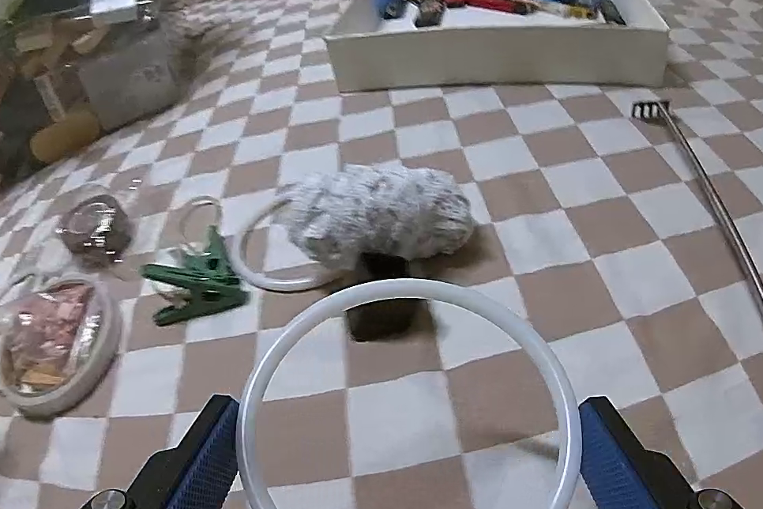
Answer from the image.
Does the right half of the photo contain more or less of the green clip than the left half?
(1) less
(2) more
1
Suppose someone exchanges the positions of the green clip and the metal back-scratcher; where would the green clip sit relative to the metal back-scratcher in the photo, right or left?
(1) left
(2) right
2
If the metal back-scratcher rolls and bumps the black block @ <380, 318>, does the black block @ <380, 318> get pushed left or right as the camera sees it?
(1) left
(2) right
1
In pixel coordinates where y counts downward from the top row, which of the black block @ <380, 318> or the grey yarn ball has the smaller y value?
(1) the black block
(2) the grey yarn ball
2
